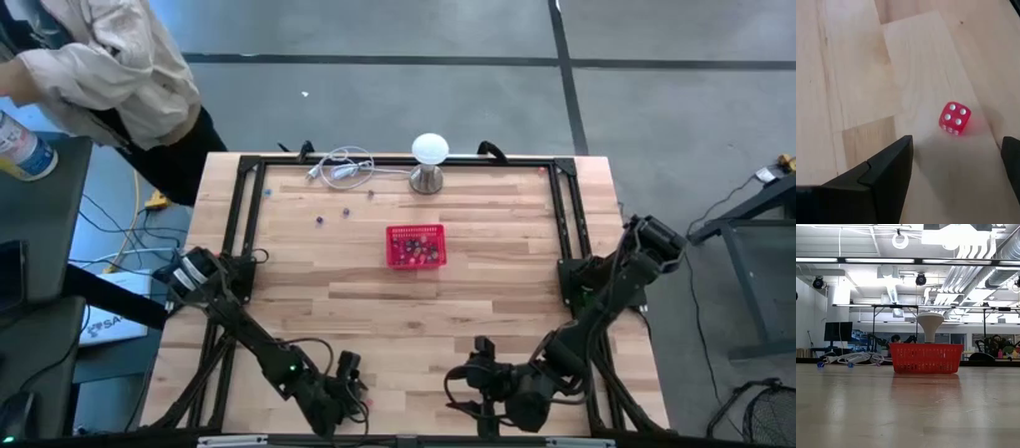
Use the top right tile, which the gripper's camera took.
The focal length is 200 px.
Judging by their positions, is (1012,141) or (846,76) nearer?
(1012,141)

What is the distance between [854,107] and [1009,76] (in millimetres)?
95

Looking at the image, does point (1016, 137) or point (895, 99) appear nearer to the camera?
point (1016, 137)

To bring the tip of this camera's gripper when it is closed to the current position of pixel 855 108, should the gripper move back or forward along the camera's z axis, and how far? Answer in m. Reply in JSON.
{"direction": "forward", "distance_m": 0.020}

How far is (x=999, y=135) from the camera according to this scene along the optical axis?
10.3 centimetres

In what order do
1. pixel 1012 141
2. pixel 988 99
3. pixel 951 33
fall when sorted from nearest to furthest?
pixel 1012 141, pixel 988 99, pixel 951 33

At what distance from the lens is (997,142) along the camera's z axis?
0.102 m

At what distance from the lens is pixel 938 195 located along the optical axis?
100 millimetres

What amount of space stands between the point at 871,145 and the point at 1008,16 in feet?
0.401

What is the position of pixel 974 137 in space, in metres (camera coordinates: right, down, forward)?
(0.036, 0.014, 0.106)

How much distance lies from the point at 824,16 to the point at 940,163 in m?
0.136

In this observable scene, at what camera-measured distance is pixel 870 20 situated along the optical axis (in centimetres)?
15.0

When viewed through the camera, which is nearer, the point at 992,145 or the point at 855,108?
the point at 992,145

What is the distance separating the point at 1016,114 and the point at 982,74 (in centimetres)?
3.1

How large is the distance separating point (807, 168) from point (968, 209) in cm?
8.9

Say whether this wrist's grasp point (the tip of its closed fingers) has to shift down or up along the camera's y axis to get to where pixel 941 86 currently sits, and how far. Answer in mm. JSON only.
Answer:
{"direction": "up", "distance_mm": 36}

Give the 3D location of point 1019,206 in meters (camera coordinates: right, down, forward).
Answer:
(0.054, 0.046, 0.089)

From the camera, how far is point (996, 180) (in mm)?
96

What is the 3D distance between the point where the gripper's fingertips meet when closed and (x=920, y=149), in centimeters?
2.1

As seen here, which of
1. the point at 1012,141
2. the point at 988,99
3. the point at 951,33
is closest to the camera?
the point at 1012,141

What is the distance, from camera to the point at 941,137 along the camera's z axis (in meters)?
0.110

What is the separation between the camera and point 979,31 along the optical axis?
0.422 ft

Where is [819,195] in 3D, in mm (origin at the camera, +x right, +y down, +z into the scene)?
(-16, 16, 40)

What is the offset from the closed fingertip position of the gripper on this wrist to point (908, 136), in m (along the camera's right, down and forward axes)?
(-0.027, -0.007, 0.001)

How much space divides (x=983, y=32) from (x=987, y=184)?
9.6 cm

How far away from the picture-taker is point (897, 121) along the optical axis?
11.8 cm

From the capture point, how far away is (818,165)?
11.9 cm
